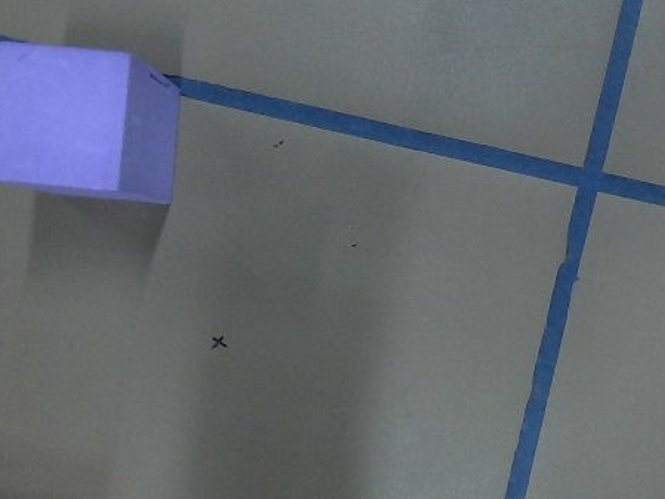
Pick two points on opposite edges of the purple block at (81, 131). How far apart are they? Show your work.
Real size: about 6.2 cm
Opposite edges: (76, 193), (89, 49)
Size in pixels = sqrt((89 - 76)^2 + (193 - 49)^2) = 145 px
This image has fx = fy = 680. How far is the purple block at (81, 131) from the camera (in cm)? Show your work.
Distance from the camera = focal length * real size / size in pixels = 680 * 6.2 / 145 = 29.1 cm
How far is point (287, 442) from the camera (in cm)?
35.1
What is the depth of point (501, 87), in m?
0.35
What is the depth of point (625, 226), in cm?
35.0
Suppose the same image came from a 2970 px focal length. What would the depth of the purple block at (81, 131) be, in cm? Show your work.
Distance from the camera = focal length * real size / size in pixels = 2970 * 6.2 / 145 = 127.0 cm
